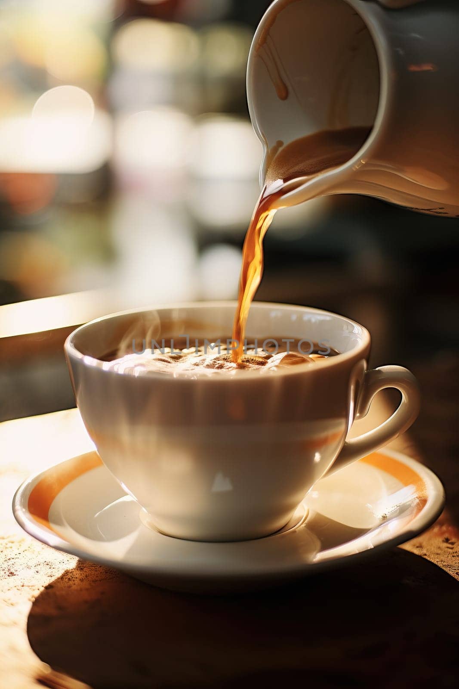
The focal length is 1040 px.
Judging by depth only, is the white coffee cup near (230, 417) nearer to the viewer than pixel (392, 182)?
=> yes
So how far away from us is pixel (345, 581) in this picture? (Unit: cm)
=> 34.8
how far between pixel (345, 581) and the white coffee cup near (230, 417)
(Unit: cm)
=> 6.8
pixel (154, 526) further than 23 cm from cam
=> yes
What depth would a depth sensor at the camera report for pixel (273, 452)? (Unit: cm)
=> 34.6
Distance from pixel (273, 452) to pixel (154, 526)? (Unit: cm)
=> 5.9
